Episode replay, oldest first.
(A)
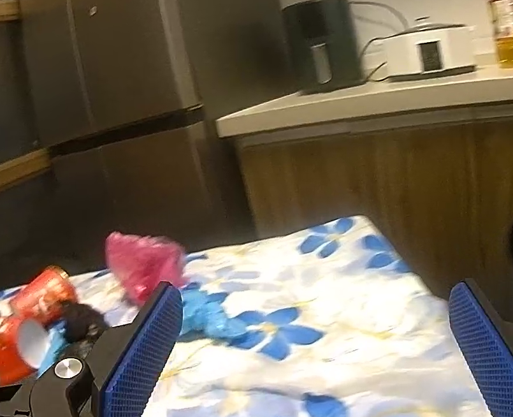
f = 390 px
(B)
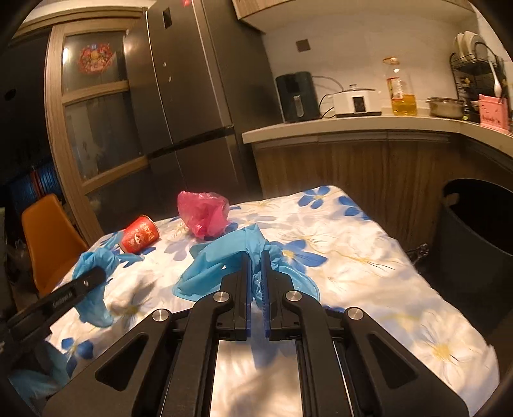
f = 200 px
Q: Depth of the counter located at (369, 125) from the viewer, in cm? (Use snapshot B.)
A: Close to 61.3cm.
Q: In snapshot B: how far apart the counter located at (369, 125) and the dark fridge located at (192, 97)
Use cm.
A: Straight line: 76.0cm.
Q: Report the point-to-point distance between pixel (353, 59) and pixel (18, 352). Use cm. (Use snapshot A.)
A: My estimate is 116.5cm.
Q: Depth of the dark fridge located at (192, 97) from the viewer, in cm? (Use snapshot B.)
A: 77.0cm.
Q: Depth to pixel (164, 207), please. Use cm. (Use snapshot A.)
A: About 107.3cm.
